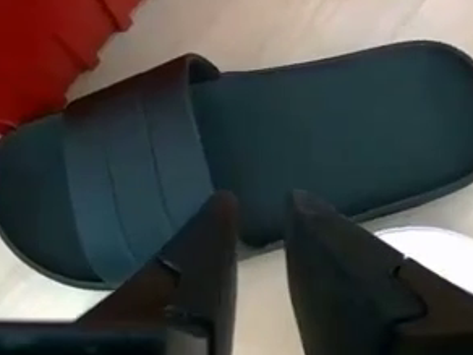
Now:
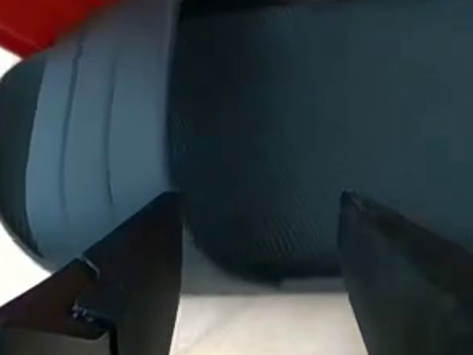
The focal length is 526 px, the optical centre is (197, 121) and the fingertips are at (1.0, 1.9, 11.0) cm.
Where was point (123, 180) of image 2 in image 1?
[178, 200]
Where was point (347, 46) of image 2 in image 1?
[263, 102]
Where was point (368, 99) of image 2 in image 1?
[284, 135]
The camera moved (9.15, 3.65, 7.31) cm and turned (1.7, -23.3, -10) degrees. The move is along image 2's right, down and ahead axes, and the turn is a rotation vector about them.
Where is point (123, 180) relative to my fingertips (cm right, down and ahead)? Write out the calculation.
Same point in image 1: (178, 200)
Lens distortion: small
Without the rotation = (178, 200) rotated by (-1.7, 23.3, 10) degrees = (384, 237)
Parallax in x = 384 - 123 = 261 px
Pixels from centre = 384 - 197 = 187 px
Depth = (focal length * move right - pixels from centre * move ahead) / parallax = (526 * 9.15 - 187 * 7.31) / 261 = (4812.9 - 1366.97) / 261 = 3445.93 / 261 = 13.2 cm
Right of the camera = (x - centre x) * depth / focal length = (123 - 197) * 13.2 / 526 = -1.9 cm
Down from the camera = (y - centre y) * depth / focal length = (180 - 121) * 13.2 / 526 = 1.5 cm
From the fingertips = (right, down, depth) - fingertips = (-1.9, 1.5, 13.2) - (1.0, 1.9, 11.0) = (-2.9, -0.4, 2.2) cm
If I closed now, would that point be between the fingertips? no
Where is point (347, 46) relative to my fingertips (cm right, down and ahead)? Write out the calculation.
Same point in image 1: (263, 102)
Lens distortion: small
Without the rotation = (263, 102) rotated by (-1.7, 23.3, 10) degrees = (506, 150)
Parallax in x = 506 - 347 = 159 px
Pixels from centre = 506 - 197 = 309 px
Depth = (focal length * move right - pixels from centre * move ahead) / parallax = (526 * 9.15 - 309 * 7.31) / 159 = (4812.9 - 2258.79) / 159 = 2554.11 / 159 = 16.1 cm
Right of the camera = (x - centre x) * depth / focal length = (347 - 197) * 16.1 / 526 = 4.6 cm
Down from the camera = (y - centre y) * depth / focal length = (46 - 121) * 16.1 / 526 = -2.3 cm
From the fingertips = (right, down, depth) - fingertips = (4.6, -2.3, 16.1) - (1.0, 1.9, 11.0) = (3.6, -4.2, 5.1) cm
If I closed now, would that point be between the fingertips? no
